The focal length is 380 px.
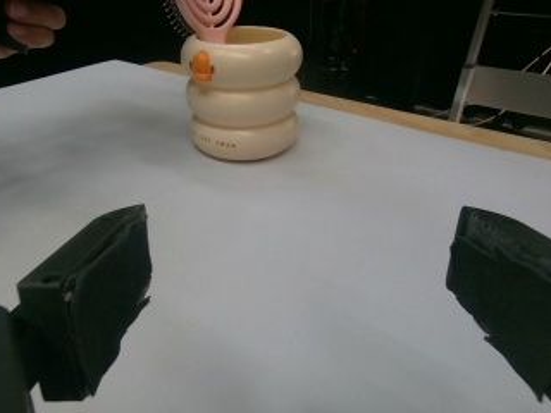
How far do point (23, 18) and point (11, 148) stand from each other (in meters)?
0.143

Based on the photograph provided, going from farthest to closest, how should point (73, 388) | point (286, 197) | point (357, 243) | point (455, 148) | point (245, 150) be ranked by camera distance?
point (455, 148), point (245, 150), point (286, 197), point (357, 243), point (73, 388)

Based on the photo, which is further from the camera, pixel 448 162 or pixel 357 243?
pixel 448 162

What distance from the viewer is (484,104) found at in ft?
5.076

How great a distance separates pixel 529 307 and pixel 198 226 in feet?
0.702

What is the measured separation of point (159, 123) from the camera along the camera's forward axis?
40.9cm

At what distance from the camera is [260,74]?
0.289 meters

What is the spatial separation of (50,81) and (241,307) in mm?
513

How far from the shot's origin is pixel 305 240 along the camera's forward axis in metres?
0.249

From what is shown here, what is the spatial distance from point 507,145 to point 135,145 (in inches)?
15.46

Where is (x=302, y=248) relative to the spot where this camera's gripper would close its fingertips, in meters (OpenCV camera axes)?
(0.012, 0.021, 0.129)

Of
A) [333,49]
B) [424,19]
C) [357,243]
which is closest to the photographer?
[357,243]

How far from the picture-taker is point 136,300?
0.082 metres

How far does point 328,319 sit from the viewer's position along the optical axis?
197 mm

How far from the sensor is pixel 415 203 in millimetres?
285

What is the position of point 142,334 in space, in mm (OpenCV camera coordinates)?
(-68, 65, 186)

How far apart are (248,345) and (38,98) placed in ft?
1.520

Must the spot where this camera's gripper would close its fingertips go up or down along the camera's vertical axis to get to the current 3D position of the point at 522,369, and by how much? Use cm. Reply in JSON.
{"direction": "down", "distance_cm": 2.5}

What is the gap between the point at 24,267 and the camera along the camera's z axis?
8.75 inches

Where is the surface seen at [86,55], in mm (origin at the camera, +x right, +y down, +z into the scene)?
(-383, -306, 741)

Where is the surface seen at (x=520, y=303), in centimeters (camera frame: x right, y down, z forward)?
(4.6, 1.8, 7.2)

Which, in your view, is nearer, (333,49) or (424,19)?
(424,19)

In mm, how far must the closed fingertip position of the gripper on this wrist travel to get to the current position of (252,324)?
98

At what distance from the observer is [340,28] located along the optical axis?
6.166 ft

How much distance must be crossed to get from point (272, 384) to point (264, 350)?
0.058 ft

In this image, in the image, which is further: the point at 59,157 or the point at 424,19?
the point at 424,19

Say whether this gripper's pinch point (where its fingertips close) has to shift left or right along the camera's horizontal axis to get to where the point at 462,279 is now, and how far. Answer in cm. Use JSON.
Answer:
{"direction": "right", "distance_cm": 3.9}
